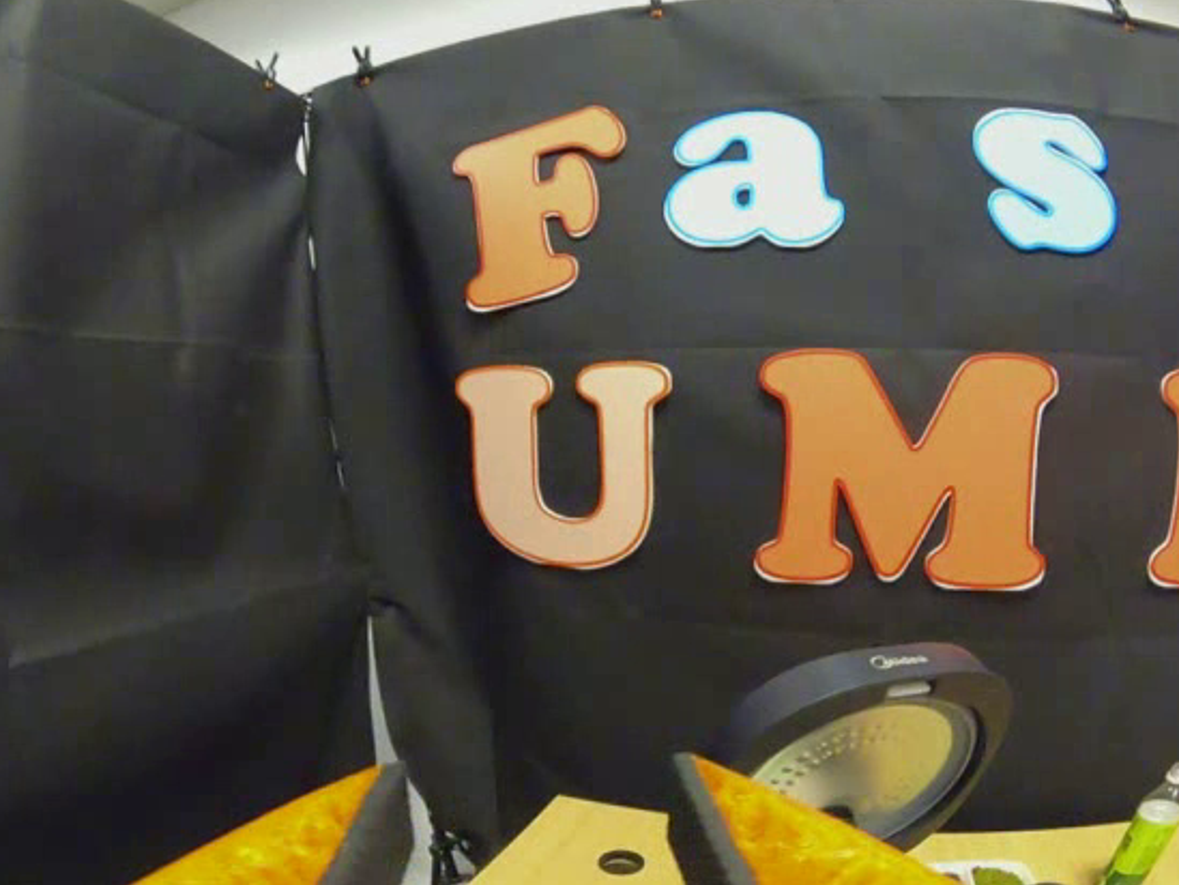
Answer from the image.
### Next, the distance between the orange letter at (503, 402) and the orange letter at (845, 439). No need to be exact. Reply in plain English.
The distance separating the orange letter at (503, 402) and the orange letter at (845, 439) is roughly 0.48m.

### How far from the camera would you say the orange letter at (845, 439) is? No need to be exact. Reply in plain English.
From where the picture was taken, the orange letter at (845, 439) is about 0.76m away.

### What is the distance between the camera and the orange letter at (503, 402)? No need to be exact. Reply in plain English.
From the viewpoint of this photo, the orange letter at (503, 402) is 0.99m away.

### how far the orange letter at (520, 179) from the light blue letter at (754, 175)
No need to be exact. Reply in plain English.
The estimated distance from the light blue letter at (754, 175) to the orange letter at (520, 179) is 0.35m.

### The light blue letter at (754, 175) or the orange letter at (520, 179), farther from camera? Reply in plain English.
Of the light blue letter at (754, 175) and the orange letter at (520, 179), the more distant from the viewpoint is the orange letter.

